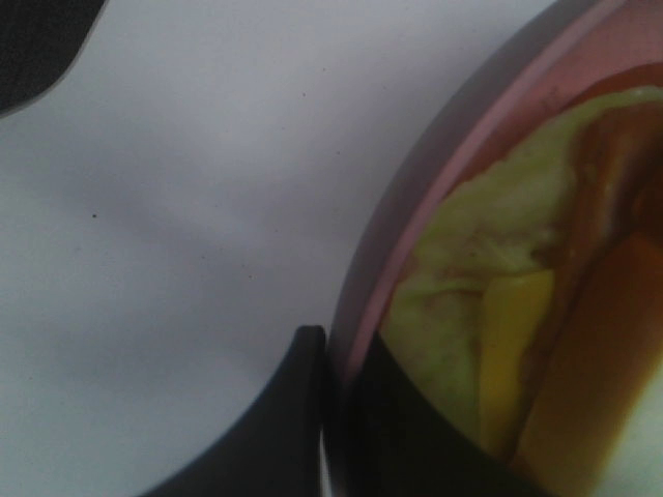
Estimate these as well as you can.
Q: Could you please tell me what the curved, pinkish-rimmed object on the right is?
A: A bowl or dish
Q: Is the spot at (21, 401) nearer the camera than the spot at (381, 361), or is it the reverse?
A: the spot at (381, 361)
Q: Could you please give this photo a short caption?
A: Food-like items in a rimmed dish
Q: Say the depth of the point near (488, 310).
A: approx. 12.2 centimeters
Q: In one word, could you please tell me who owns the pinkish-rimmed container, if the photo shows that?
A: Unknown
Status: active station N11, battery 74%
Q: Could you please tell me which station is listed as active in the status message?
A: N11
Q: Is the spot at (294, 122) in excess of 39 centimeters from the lens?
A: no
